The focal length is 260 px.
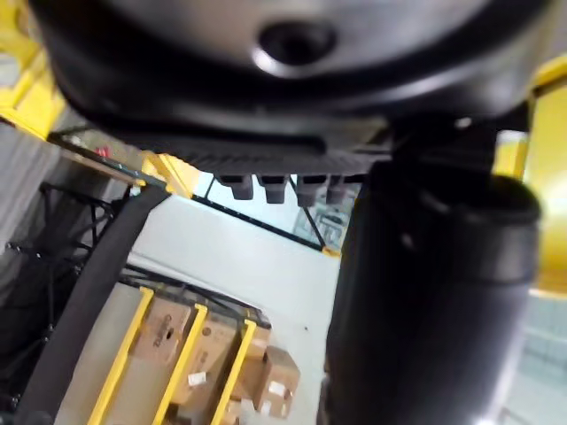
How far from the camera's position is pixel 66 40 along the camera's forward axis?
1.63 inches

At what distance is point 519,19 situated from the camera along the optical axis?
0.04m

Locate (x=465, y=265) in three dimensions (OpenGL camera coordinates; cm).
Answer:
(2.8, -0.6, -4.3)

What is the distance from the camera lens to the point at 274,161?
66 millimetres

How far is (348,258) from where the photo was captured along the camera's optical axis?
0.06m

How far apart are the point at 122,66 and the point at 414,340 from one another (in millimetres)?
69

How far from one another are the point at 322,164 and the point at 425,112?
0.088 feet

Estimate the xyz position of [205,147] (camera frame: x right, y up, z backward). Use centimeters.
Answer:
(-2.0, 1.7, -5.9)

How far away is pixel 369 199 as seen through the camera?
0.178 ft

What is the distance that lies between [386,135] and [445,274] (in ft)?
0.09

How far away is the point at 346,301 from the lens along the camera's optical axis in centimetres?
6.1

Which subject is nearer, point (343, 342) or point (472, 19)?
point (472, 19)

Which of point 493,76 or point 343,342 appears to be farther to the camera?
point 343,342

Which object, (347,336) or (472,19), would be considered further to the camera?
(347,336)

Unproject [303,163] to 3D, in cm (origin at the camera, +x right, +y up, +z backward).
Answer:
(0.2, 1.6, -6.7)

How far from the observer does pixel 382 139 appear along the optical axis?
0.05 metres

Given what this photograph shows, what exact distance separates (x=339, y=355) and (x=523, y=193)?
0.162ft

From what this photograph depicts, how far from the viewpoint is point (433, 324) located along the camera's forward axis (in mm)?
46

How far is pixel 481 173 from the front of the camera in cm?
4.6

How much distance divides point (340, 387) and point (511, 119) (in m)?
0.07
